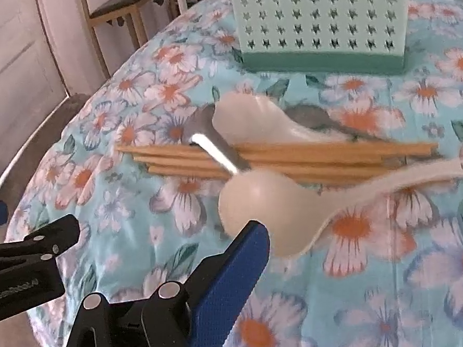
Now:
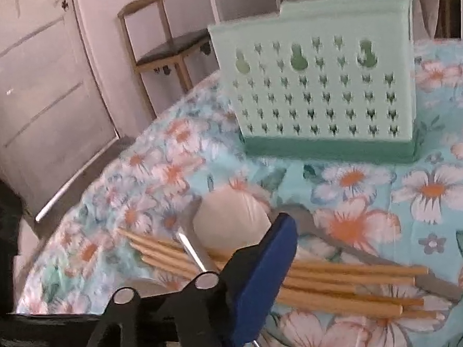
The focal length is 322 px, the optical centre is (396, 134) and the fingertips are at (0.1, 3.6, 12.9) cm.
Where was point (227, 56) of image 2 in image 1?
out of view
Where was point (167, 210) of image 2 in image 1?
[169, 123]
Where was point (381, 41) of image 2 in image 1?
out of view
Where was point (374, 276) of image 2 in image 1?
[395, 150]
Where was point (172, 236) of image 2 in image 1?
[182, 143]
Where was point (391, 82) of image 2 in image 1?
[393, 2]
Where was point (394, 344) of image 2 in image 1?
[420, 205]
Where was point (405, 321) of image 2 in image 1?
[425, 187]
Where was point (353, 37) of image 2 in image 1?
out of view
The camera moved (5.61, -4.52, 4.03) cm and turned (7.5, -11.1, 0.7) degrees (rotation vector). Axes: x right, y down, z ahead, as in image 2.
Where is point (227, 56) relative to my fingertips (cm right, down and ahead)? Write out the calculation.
Match in image 1: out of view, so can't triangulate
Depth by eye ≈ 25.8 cm
Right of the camera ≈ -15.4 cm
Down from the camera ≈ -7.1 cm
Offset = (right, down, depth) - fingertips = (-15.4, -7.1, 25.8) - (0.1, 3.6, 12.9) = (-15.5, -10.7, 12.9) cm
Between the fingers? no
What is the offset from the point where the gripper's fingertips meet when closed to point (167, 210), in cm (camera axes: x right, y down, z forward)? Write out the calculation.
Match in image 1: (169, 123)
Lens distortion: too large to triangulate
Depth by eye ≈ 23.9 cm
Right of the camera ≈ -21.5 cm
Down from the camera ≈ 7.2 cm
Offset = (right, down, depth) - fingertips = (-21.5, 7.2, 23.9) - (0.1, 3.6, 12.9) = (-21.6, 3.6, 11.0) cm
Between the fingers? no
